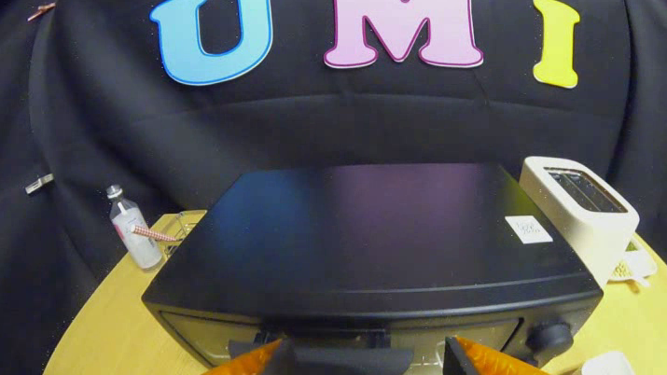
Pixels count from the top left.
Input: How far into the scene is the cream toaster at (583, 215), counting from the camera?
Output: Roughly 27.1 cm from the viewpoint.
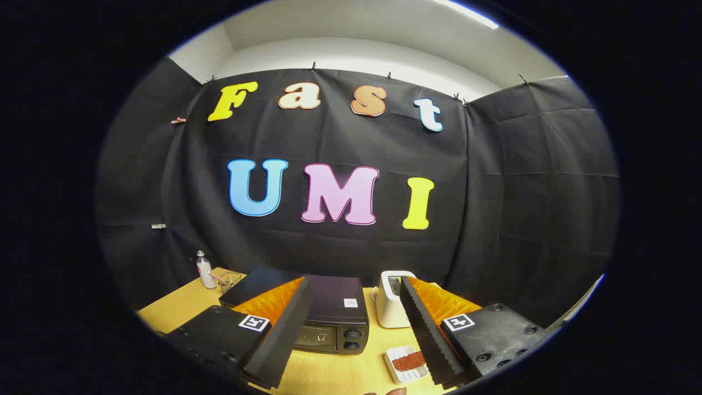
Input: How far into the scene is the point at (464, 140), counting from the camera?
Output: Roughly 101.6 cm from the viewpoint.
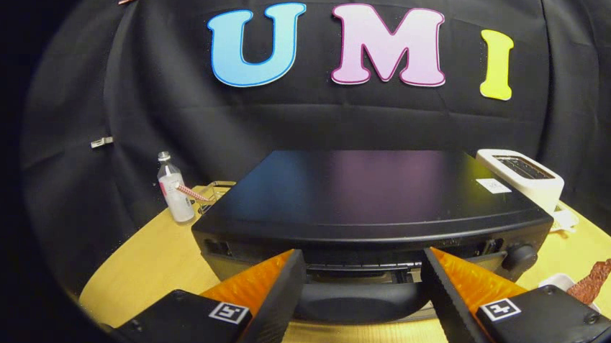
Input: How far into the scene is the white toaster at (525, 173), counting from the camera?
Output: Roughly 27.6 cm from the viewpoint.
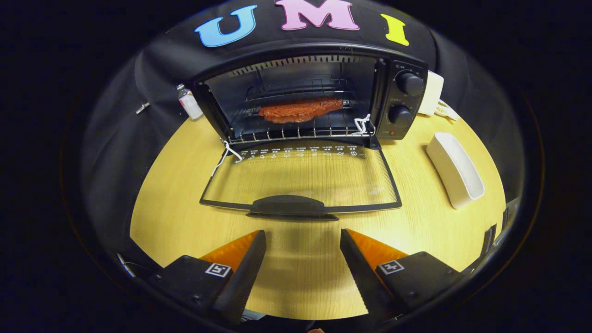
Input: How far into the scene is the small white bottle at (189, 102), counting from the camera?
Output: Roughly 38.3 cm from the viewpoint.
